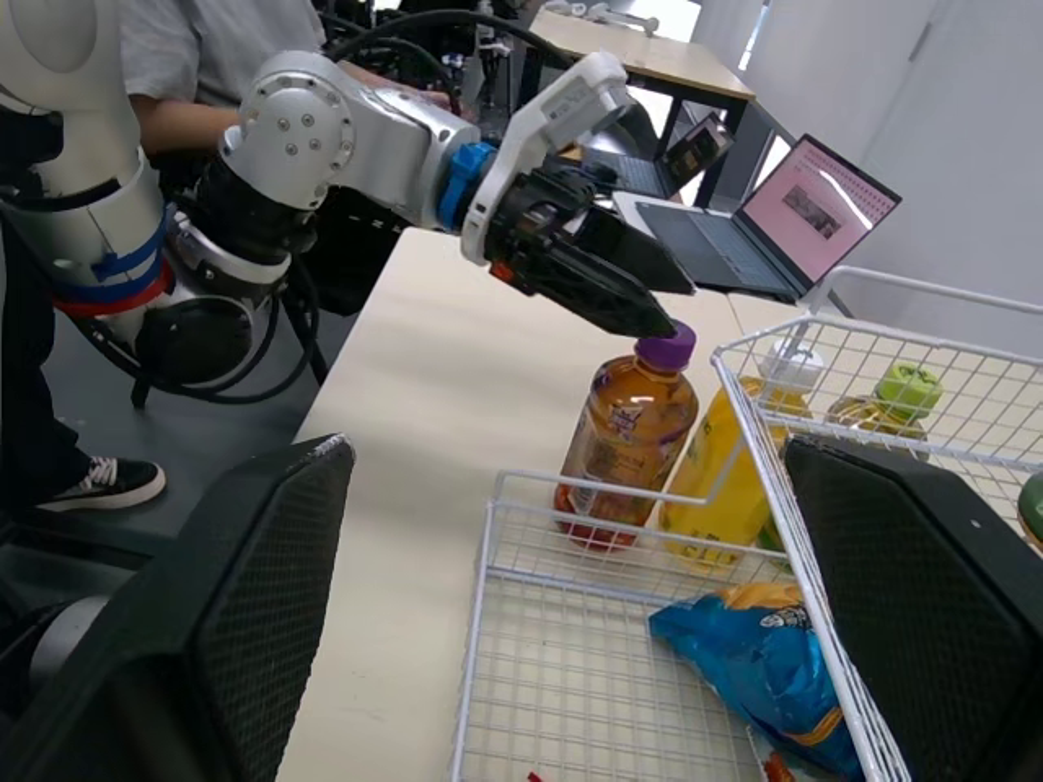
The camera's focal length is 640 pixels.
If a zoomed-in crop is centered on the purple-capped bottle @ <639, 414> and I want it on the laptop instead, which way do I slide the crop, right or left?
right

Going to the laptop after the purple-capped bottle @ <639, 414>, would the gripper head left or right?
right

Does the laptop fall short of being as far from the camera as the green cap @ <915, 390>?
no

